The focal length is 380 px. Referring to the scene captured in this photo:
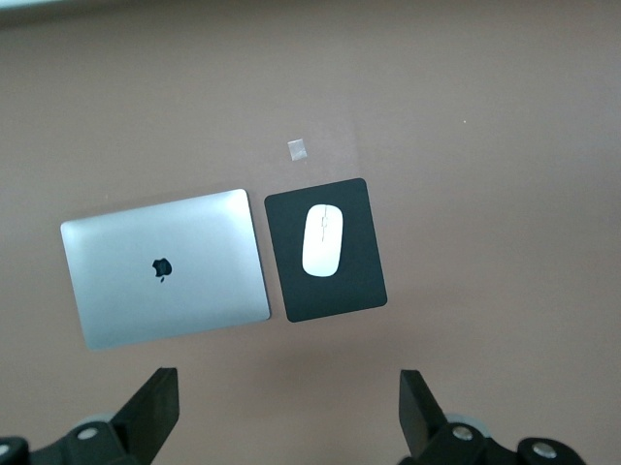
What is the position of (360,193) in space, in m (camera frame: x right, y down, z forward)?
(0.074, -0.068, 0.591)

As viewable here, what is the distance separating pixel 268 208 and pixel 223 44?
0.265 metres

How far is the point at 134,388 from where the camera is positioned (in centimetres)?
61.5

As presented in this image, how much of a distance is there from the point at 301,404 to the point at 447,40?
0.622 meters

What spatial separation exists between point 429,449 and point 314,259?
0.494m

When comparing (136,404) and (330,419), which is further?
(330,419)

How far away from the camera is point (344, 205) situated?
0.592 meters

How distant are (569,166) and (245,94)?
51.7 cm

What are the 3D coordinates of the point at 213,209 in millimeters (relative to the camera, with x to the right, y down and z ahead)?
(-156, -42, 588)

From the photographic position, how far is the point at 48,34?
1.921ft

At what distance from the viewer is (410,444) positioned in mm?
130

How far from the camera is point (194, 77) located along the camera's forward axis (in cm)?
58.5

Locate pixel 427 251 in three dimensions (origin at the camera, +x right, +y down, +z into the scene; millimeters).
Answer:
(180, 23, 594)

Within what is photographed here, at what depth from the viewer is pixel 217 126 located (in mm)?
589

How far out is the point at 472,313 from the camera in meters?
0.598

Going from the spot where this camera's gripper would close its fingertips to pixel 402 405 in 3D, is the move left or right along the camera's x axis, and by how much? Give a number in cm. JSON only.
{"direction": "right", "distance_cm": 4.5}

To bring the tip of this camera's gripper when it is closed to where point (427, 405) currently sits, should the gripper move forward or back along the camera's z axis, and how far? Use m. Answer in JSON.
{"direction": "back", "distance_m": 0.045}

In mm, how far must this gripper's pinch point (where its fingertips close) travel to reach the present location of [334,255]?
431

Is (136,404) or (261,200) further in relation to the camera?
(261,200)

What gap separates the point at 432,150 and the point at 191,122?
1.245 ft

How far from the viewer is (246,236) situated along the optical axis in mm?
589

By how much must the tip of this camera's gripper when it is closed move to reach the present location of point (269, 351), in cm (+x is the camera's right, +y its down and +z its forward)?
(-6.1, 12.3, 44.3)

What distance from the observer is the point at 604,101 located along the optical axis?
0.575 metres

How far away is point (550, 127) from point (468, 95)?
0.138 metres
